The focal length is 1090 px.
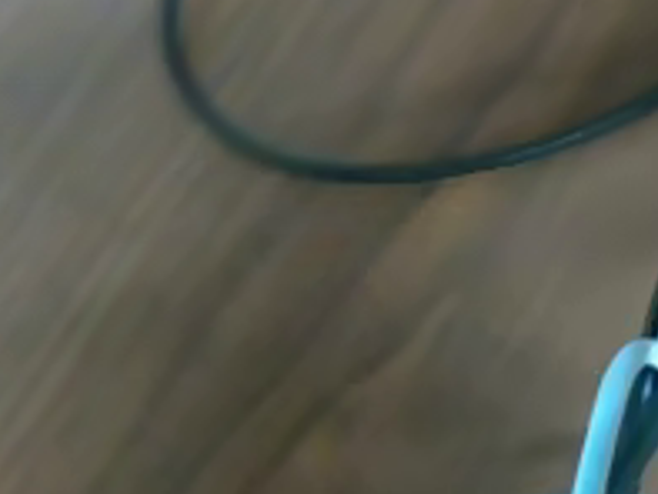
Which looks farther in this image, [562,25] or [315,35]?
[315,35]

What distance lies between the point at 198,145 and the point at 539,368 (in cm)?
11.0

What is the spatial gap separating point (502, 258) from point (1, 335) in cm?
13.2

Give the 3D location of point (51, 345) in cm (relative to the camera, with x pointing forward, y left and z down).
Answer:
(29.9, 6.8, 2.6)

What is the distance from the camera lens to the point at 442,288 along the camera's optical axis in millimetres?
266

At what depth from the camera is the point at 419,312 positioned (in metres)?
0.267

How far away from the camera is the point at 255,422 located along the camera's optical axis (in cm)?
27.3

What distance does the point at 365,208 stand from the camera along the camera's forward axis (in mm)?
280

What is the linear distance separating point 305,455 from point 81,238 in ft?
0.283

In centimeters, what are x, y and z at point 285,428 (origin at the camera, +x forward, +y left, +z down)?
(27.0, 1.0, 4.4)

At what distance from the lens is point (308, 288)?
279mm

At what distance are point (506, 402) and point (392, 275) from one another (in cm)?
4.3

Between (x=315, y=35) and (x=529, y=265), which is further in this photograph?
(x=315, y=35)

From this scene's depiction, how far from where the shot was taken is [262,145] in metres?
0.296

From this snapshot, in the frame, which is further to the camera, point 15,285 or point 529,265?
point 15,285

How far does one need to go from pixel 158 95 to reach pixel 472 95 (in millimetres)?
86

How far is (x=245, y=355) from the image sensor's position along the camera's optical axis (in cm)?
27.9

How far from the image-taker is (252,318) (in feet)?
0.924

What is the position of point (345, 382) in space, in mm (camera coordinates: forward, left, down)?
(268, -5, 33)

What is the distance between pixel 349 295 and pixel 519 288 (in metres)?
0.043

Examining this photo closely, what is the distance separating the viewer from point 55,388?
11.62 inches
